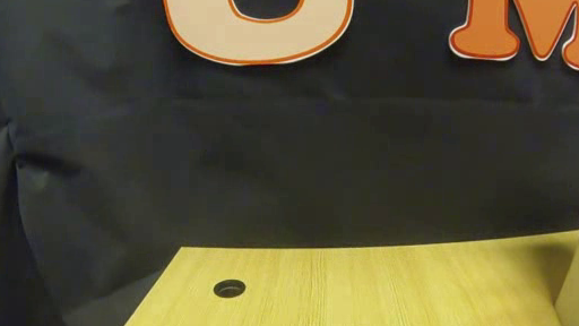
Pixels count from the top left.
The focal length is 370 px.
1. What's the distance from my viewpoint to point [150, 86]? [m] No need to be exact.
~0.58 m
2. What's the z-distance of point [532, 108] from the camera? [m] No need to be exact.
~0.52 m
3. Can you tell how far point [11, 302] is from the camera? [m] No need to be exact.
~0.45 m
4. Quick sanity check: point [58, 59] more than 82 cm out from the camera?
No
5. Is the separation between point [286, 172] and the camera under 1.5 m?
Yes
